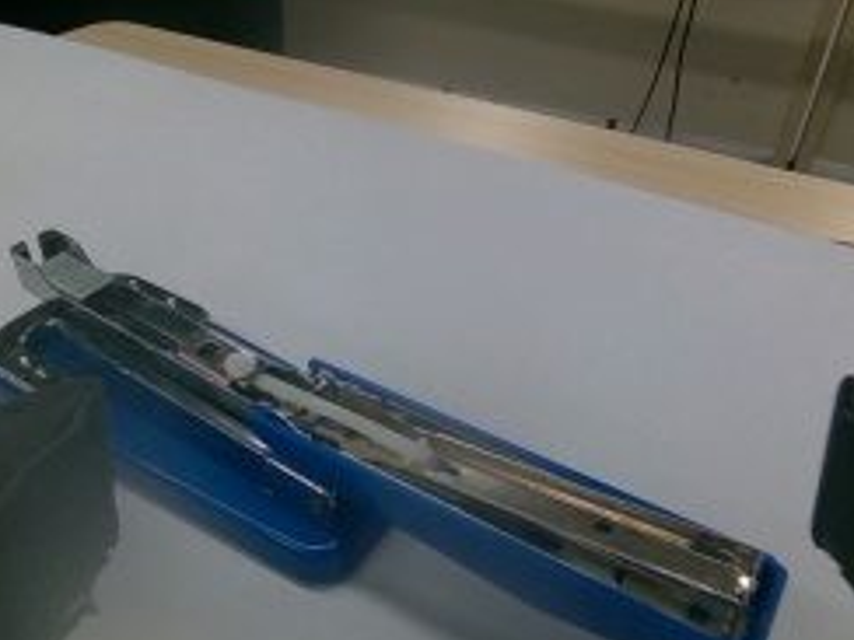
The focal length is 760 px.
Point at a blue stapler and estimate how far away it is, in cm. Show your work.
Location: (285, 452)
Opposite edges: (326, 581), (409, 400)
Size in pixels = √((409 − 326)² + (581 − 400)²) = 199 px
Physical size ≈ 4.6 cm
Distance = focal length × physical size ÷ size in pixels = 760 × 4.6 ÷ 199 = 17.6 cm
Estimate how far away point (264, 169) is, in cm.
33.9
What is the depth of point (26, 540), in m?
0.07
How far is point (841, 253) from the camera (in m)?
0.28
